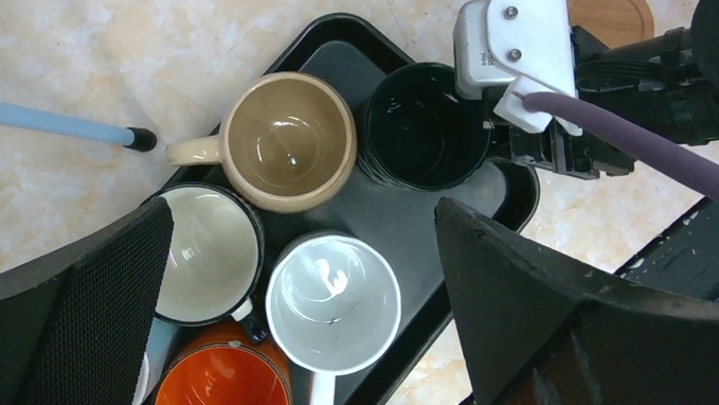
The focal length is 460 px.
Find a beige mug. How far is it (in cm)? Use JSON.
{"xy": [284, 145], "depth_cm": 36.1}
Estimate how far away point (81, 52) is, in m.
0.394
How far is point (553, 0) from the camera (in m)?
0.195
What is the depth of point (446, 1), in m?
0.409
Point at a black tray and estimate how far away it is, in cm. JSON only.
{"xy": [340, 50], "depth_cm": 40.0}
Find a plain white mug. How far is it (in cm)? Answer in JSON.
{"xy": [334, 294], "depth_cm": 37.3}
